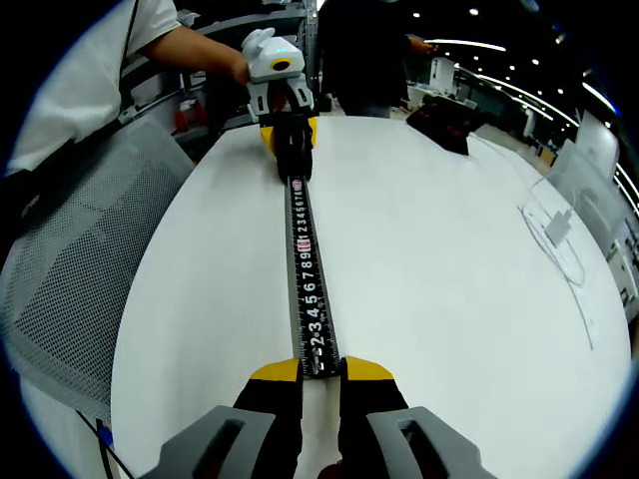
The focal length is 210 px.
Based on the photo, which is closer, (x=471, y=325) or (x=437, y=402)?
(x=437, y=402)

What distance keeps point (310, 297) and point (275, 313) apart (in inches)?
1.21

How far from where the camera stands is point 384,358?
5.06 inches

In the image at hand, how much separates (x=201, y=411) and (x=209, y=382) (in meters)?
0.025

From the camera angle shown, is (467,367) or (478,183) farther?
(478,183)

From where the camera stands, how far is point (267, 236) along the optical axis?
7.75 inches

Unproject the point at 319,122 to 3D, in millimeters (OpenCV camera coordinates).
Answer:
(-9, -341, 478)

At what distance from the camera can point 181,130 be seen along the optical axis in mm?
902

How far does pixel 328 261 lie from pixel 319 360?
0.282ft

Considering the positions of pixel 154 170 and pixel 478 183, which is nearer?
pixel 154 170

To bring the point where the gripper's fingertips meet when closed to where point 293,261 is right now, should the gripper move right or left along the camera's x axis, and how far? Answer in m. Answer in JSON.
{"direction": "left", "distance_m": 0.028}

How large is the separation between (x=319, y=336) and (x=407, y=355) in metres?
0.066

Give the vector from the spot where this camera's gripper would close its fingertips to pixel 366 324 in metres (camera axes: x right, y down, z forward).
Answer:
(0.028, -0.009, 0.019)

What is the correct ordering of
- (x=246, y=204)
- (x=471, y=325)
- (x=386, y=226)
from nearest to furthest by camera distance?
(x=471, y=325)
(x=386, y=226)
(x=246, y=204)

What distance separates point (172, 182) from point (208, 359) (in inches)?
12.49

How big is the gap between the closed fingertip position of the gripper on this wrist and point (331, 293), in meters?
0.046

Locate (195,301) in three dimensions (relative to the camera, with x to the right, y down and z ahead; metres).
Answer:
(-0.107, 0.042, 0.152)

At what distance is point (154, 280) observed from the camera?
161 mm

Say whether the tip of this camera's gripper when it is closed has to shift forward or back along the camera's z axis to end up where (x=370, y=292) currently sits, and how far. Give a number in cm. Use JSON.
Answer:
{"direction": "forward", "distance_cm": 3.5}

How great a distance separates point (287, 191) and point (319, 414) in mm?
223

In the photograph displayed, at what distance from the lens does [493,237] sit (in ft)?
0.659

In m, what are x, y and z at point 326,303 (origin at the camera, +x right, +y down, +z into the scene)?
(0.003, 0.035, 0.141)

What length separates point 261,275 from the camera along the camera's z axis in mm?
169

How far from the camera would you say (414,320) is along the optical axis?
0.145 m

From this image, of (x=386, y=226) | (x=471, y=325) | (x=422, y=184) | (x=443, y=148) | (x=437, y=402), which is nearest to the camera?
(x=437, y=402)

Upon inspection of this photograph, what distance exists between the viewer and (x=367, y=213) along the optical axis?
0.714 ft

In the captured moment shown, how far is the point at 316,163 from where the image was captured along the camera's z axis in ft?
0.944
